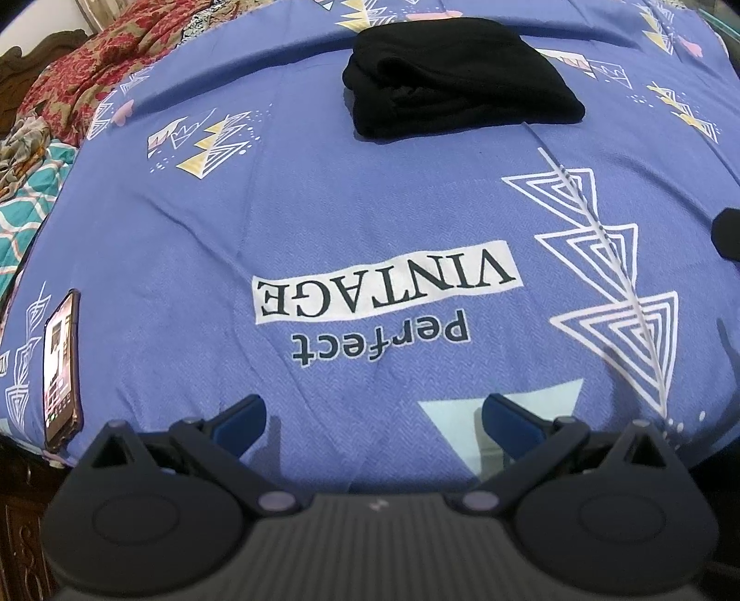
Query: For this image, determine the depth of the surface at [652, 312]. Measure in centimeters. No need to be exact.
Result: 16 centimeters
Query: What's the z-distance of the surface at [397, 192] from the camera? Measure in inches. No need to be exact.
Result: 9 inches
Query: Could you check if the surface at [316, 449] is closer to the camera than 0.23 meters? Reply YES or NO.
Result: YES
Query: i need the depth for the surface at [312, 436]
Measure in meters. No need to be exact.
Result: 0.17 meters
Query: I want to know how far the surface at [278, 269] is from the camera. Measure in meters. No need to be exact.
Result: 0.22 meters
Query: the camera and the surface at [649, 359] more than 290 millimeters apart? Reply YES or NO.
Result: NO
